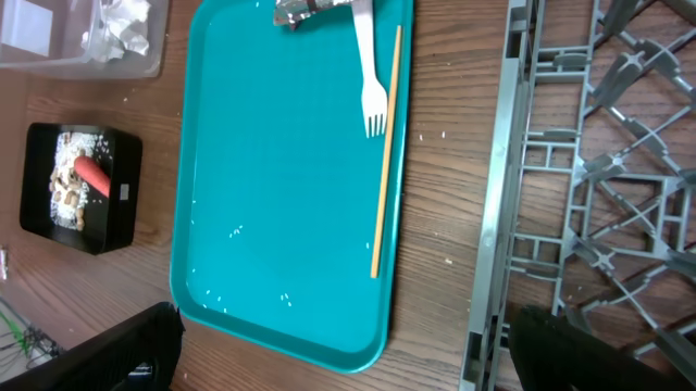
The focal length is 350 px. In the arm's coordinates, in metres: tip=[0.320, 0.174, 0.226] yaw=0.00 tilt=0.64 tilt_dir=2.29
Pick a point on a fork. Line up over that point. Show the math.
Fork: at (373, 90)
Going straight down, the gripper lands at: (466, 244)
Error right in the image ≈ -0.082 m
Error up in the image ≈ 0.143 m
Image right, in the arm's axes = (cos(yaw), sin(yaw)) = (cos(0.00), sin(0.00)) = (1.000, 0.000)
Image up, in the arm's axes = (-sin(yaw), cos(yaw)) = (0.000, 1.000)
Move = error right · image right + error up · image up = -0.082 · (1.000, 0.000) + 0.143 · (0.000, 1.000) = (-0.082, 0.143) m
Target = tip + move = (0.320, 0.174) + (-0.082, 0.143) = (0.238, 0.317) m
Length of the move = √((-0.082)² + 0.143²) = 0.165 m
Lined up before the move (within 0.02 m)? 0.165 ≥ 0.02, so no
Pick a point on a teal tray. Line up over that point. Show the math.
Teal tray: at (272, 282)
Going straight down, the gripper lands at: (466, 244)
Error right in the image ≈ -0.207 m
Error up in the image ≈ -0.054 m
Image right, in the arm's axes = (cos(yaw), sin(yaw)) = (cos(0.00), sin(0.00)) = (1.000, 0.000)
Image up, in the arm's axes = (-sin(yaw), cos(yaw)) = (0.000, 1.000)
Move = error right · image right + error up · image up = -0.207 · (1.000, 0.000) + (-0.054) · (0.000, 1.000) = (-0.207, -0.054) m
Target = tip + move = (0.320, 0.174) + (-0.207, -0.054) = (0.113, 0.120) m
Length of the move = √((-0.207)² + (-0.054)²) = 0.214 m
Lined up before the move (within 0.02 m)? 0.214 ≥ 0.02, so no
